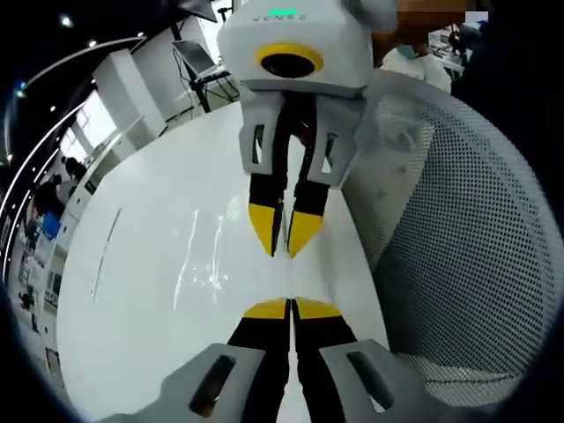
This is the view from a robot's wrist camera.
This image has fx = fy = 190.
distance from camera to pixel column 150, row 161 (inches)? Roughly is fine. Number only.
21
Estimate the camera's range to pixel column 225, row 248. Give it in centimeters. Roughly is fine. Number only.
24
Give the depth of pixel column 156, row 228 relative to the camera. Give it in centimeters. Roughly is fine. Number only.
30
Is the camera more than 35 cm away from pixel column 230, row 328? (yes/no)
No.
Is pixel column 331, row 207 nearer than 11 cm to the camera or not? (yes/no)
No.
